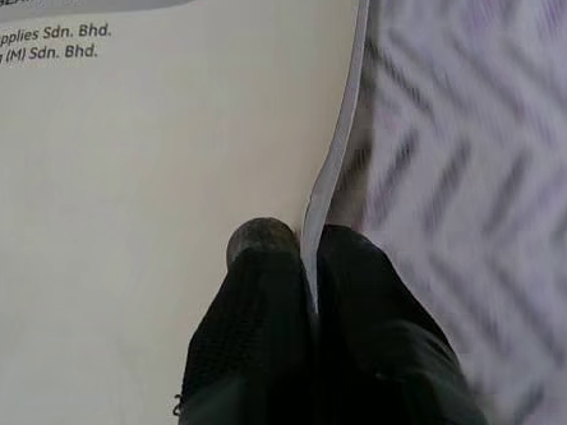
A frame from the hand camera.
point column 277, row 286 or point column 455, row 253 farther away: Point column 455, row 253
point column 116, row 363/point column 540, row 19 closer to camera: Point column 116, row 363
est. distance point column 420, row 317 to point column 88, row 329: 3.2 inches
